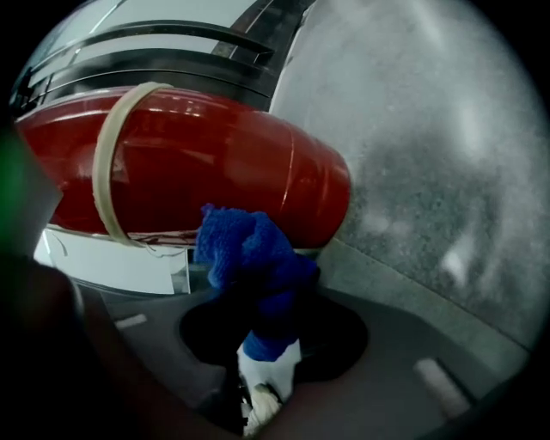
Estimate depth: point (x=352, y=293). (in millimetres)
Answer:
86
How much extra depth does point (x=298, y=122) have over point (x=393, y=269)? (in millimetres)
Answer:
112
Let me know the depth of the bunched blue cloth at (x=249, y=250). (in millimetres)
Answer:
72
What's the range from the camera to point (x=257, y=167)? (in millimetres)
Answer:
68
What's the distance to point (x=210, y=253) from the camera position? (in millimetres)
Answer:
69
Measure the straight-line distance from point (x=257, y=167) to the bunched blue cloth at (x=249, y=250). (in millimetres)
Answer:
47
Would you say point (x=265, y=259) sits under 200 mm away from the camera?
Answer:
Yes
